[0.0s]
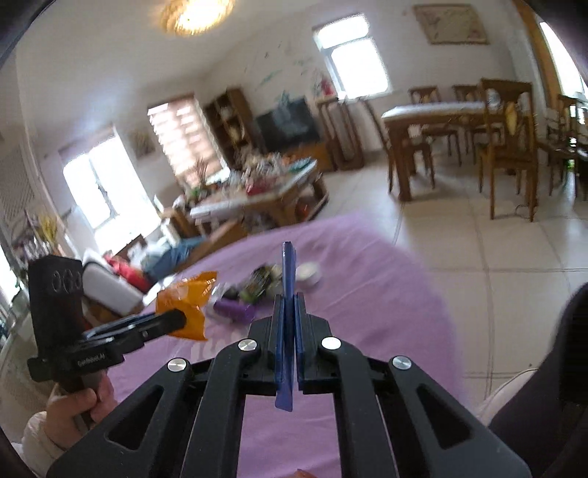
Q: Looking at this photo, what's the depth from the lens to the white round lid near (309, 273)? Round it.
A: Approximately 0.38 metres
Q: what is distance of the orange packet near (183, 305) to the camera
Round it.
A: Approximately 0.19 metres
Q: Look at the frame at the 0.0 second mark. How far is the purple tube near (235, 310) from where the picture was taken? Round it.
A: Approximately 0.36 metres
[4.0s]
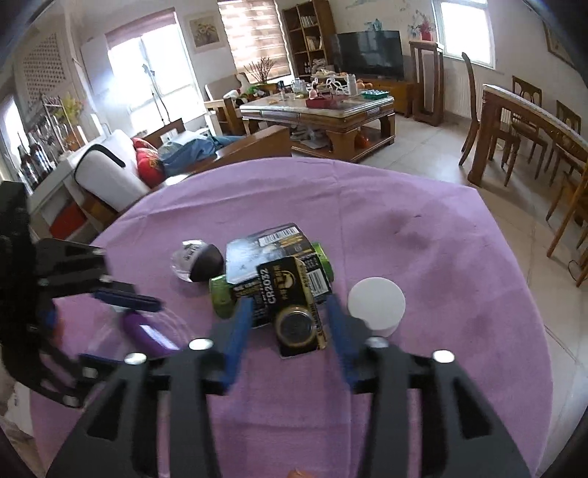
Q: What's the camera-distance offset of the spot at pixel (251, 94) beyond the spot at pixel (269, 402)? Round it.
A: Approximately 2.70 metres
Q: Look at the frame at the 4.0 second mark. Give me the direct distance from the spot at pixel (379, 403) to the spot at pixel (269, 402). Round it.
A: Approximately 0.10 metres
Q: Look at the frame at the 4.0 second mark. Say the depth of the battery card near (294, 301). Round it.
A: Approximately 0.13 metres
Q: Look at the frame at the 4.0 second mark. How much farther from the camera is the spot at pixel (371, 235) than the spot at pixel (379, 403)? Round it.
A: Approximately 0.15 metres
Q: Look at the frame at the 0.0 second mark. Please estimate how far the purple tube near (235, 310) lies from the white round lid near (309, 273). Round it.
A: Approximately 0.14 metres
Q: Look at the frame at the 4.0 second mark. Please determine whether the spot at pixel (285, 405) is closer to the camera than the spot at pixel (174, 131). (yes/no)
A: Yes
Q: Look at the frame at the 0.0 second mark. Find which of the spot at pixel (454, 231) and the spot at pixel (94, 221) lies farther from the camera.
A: The spot at pixel (94, 221)
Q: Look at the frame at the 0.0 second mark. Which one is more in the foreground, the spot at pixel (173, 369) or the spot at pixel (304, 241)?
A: The spot at pixel (173, 369)
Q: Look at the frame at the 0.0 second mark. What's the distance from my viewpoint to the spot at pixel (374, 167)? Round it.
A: Approximately 3.04 metres
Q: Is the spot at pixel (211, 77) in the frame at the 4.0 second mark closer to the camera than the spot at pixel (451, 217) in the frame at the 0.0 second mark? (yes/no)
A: No
